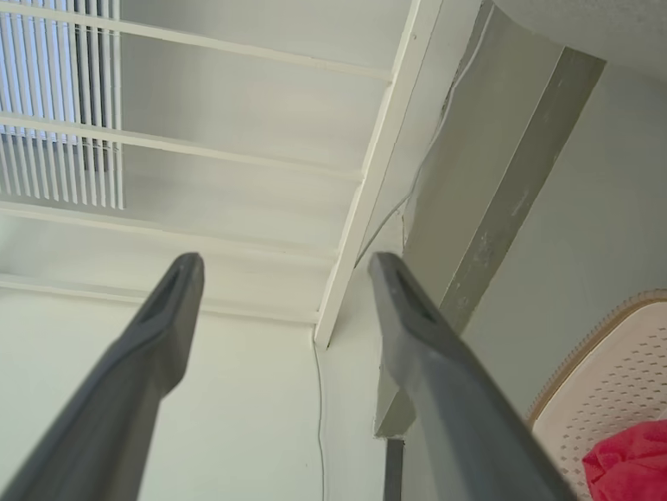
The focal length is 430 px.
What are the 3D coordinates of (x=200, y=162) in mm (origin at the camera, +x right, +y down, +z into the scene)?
(-339, -226, 1041)

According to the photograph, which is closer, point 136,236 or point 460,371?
point 460,371

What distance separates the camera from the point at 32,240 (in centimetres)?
94.4

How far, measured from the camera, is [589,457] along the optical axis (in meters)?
0.511

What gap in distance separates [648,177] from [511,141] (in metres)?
0.206

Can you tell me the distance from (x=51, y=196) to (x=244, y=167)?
469 millimetres

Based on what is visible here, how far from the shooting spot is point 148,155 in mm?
1010

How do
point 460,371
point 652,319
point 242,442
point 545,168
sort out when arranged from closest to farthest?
1. point 460,371
2. point 652,319
3. point 545,168
4. point 242,442

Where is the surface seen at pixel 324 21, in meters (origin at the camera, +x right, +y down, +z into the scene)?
(-0.018, -0.504, 0.913)

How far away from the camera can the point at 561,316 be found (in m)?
0.674

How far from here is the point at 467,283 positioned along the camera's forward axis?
0.848 m

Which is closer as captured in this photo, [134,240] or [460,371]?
[460,371]

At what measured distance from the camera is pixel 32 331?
3.096 feet

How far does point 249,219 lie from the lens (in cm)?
111.6

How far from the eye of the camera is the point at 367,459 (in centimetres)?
108.4

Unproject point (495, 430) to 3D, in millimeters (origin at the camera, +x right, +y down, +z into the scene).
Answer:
(24, 27, 69)

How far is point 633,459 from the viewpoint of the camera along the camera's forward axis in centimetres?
44.4

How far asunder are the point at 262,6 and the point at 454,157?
52.2cm

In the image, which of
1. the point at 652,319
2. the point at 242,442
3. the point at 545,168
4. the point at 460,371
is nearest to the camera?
the point at 460,371

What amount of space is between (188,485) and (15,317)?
58.2cm

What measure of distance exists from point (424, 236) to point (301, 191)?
0.335 metres

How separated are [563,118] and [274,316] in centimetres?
70.1

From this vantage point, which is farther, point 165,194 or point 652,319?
point 165,194
